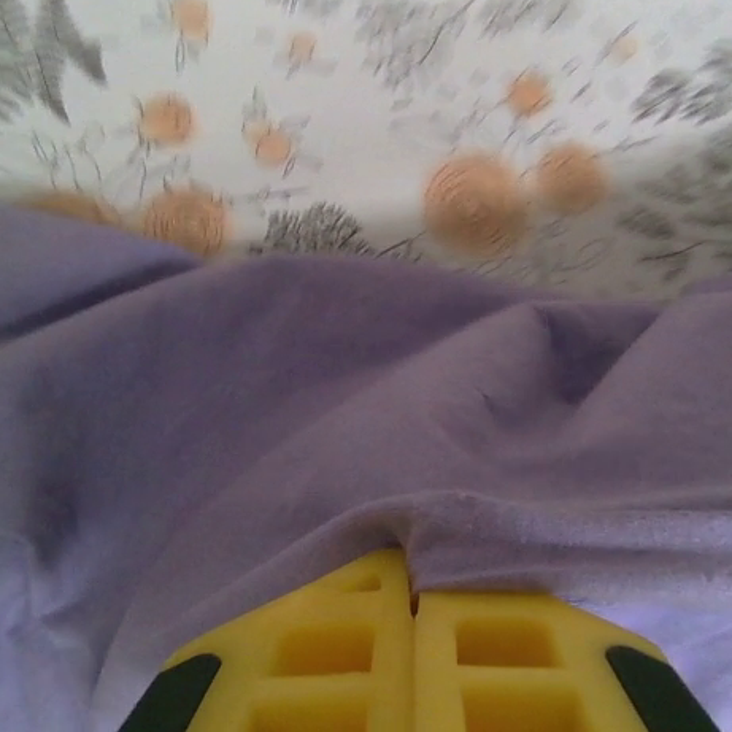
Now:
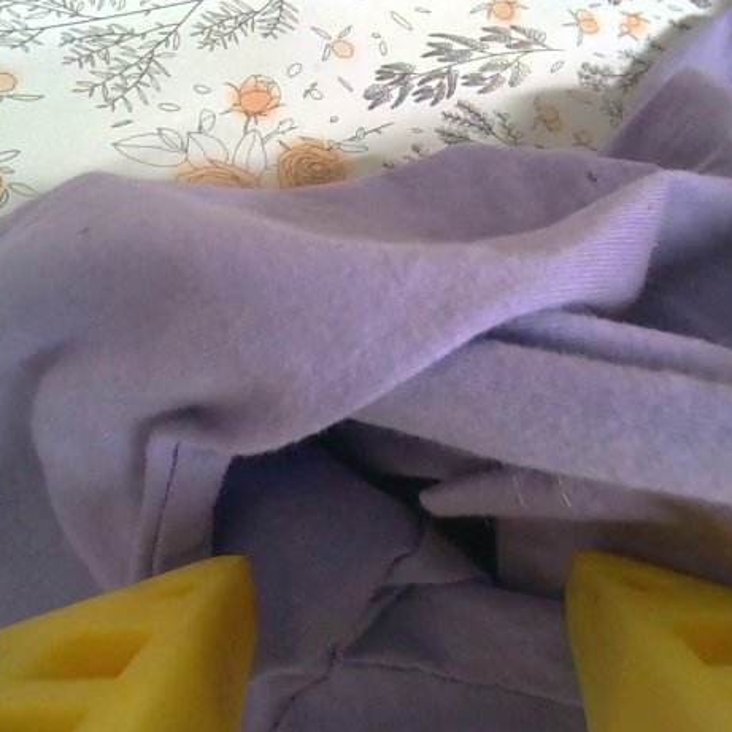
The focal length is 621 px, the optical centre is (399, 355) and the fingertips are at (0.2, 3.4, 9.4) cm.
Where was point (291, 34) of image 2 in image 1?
[574, 25]
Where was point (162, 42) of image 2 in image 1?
[449, 22]
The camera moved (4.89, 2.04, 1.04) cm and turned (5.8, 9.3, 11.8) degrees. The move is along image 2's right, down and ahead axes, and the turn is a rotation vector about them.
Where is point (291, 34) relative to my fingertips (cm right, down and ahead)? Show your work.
Match in image 1: (574, 25)
Lens distortion: small
Corrected for the turn = (574, 25) rotated by (-5.8, -9.3, -11.8) degrees = (405, 91)
Parallax in x = 405 - 291 = 114 px
Pixels from centre = 405 - 399 = 6 px
Depth = (focal length · move right - pixels from centre · move ahead) / parallax = (621 · 4.89 - 6 · 1.04) / 114 = (3036.69 - 6.24) / 114 = 3030.45 / 114 = 26.6 cm
Right of the camera ≈ -4.7 cm
Down from the camera ≈ -13.9 cm
Offset = (right, down, depth) - fingertips = (-4.7, -13.9, 26.6) - (0.2, 3.4, 9.4) = (-4.9, -17.3, 17.2) cm
If I closed now, would that point be between the fingertips? no
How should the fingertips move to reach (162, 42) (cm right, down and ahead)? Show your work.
Match in image 1: (449, 22)
Lens distortion: small
Corrected for the turn = (449, 22) rotated by (-5.8, -9.3, -11.8) degrees = (288, 103)
Parallax in x = 288 - 162 = 126 px
Pixels from centre = 288 - 399 = -111 px
Depth = (focal length · move right - pixels from centre · move ahead) / parallax = (621 · 4.89 - (-111) · 1.04) / 126 = (3036.69 - (-115.44)) / 126 = 3152.13 / 126 = 25.0 cm
Right of the camera ≈ -9.7 cm
Down from the camera ≈ -12.7 cm
Offset = (right, down, depth) - fingertips = (-9.7, -12.7, 25.0) - (0.2, 3.4, 9.4) = (-9.9, -16.1, 15.6) cm
If I closed now, would that point be between the fingertips? no
